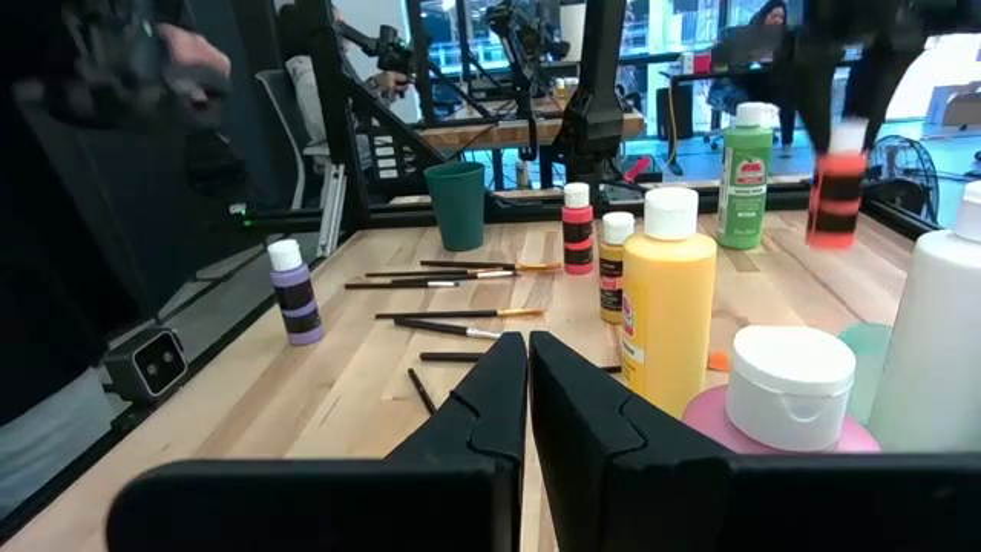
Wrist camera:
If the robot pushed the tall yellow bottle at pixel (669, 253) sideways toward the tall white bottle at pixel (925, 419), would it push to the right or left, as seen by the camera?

Right

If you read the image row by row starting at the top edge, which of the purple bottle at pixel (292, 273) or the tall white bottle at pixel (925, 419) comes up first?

The purple bottle

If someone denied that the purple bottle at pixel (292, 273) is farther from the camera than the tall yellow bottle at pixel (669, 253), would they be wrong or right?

Wrong

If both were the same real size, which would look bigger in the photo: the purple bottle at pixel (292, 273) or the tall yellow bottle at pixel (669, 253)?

The tall yellow bottle

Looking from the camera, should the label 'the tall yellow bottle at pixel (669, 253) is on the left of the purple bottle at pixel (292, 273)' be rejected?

Yes

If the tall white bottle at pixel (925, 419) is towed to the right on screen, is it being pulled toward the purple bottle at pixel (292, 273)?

No

